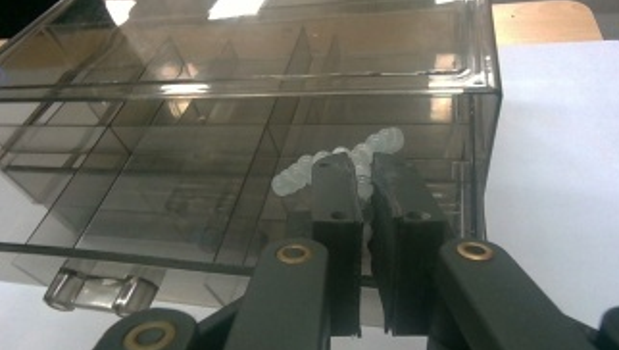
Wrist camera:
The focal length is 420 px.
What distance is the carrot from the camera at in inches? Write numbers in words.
carrot not visible
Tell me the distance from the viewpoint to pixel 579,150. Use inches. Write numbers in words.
nine inches
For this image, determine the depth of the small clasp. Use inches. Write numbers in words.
five inches
